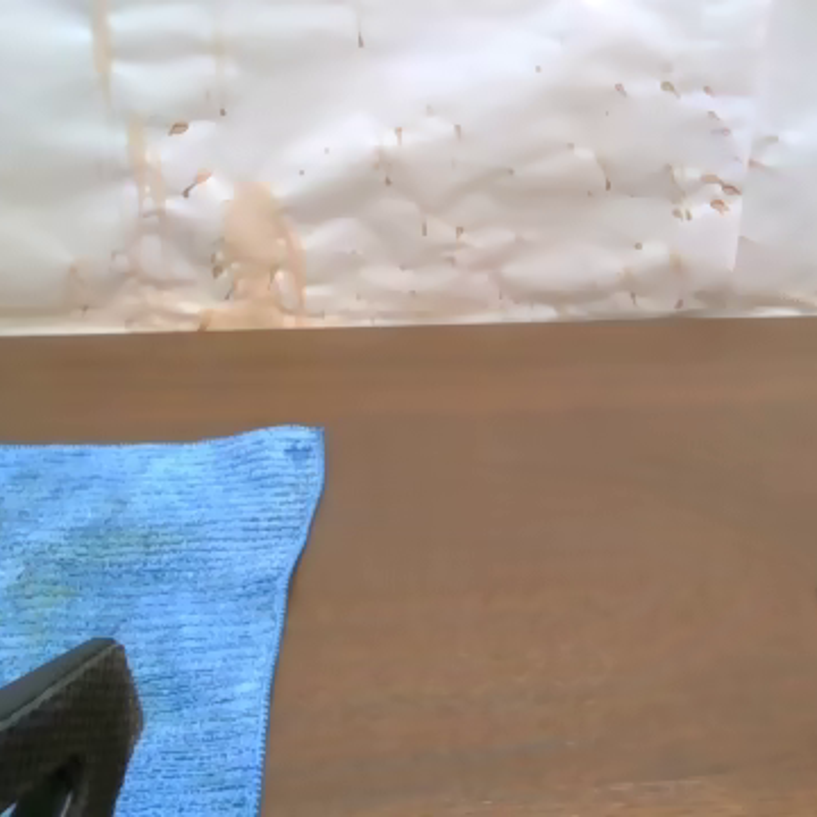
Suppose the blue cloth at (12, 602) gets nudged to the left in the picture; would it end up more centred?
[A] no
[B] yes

[A]

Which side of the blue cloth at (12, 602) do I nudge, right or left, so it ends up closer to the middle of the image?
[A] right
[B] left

[B]

